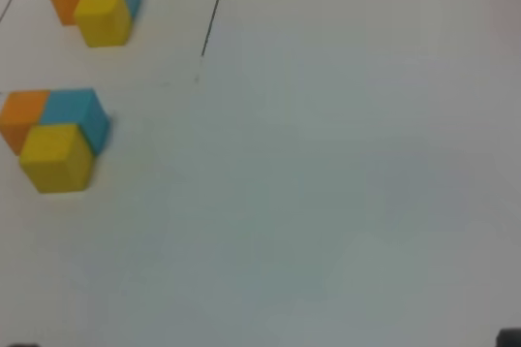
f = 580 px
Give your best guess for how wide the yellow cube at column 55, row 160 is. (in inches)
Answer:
About 2.3 in.
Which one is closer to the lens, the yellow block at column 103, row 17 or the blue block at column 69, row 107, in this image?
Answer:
The blue block.
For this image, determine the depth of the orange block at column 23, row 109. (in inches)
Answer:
About 19.1 in.
